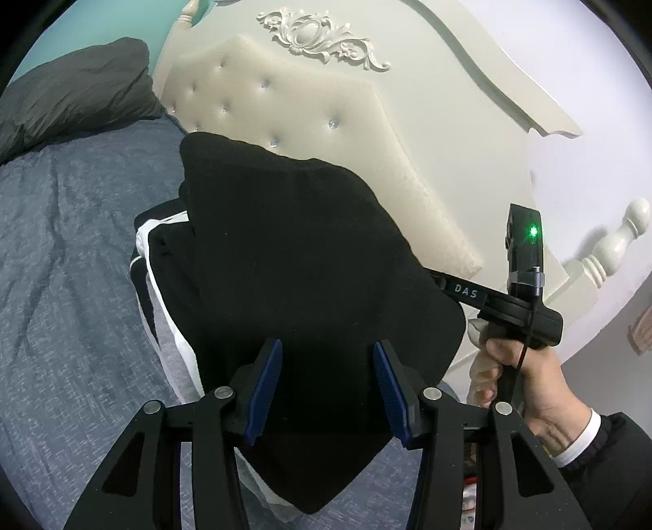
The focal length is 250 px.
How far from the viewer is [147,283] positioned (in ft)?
0.722

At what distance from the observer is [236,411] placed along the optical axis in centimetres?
6.5

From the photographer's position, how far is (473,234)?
357mm

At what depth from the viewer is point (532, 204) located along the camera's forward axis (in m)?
0.284

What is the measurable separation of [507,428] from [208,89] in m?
0.774

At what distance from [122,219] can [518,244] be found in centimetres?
55.8

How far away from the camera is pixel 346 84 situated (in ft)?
1.118

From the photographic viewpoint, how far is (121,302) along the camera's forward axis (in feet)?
0.880

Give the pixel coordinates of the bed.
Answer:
[69,253]

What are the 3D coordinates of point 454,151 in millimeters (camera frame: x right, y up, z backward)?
(193, 198, -319)

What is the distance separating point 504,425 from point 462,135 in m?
0.391

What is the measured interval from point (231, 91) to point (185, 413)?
63.8cm

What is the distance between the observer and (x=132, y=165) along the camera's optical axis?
0.405 metres

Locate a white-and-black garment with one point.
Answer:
[162, 309]

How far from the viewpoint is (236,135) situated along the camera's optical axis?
48.2 centimetres

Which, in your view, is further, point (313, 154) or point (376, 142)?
point (313, 154)

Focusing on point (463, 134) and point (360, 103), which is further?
point (360, 103)

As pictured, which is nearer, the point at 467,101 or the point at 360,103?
the point at 467,101

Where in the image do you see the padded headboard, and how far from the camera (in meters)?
(309, 122), 0.396 meters

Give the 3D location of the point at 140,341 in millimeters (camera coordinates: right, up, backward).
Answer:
(-244, -79, -256)

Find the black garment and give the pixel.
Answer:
[294,261]
